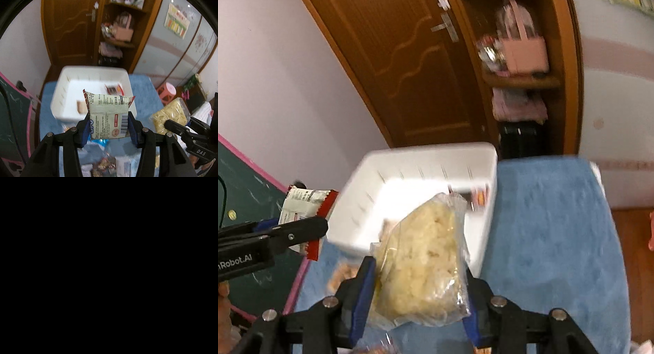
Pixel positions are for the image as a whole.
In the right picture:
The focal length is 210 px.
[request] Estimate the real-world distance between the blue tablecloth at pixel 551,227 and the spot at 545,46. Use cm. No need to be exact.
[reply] 71 cm
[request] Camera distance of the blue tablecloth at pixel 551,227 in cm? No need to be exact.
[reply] 33 cm
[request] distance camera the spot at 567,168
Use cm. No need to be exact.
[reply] 40 cm
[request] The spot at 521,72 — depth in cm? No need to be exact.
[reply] 74 cm
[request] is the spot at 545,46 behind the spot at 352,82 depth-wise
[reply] no
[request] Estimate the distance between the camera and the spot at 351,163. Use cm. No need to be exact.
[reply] 136 cm
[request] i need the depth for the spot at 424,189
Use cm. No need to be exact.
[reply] 49 cm
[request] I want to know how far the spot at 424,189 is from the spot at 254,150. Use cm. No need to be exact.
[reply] 84 cm
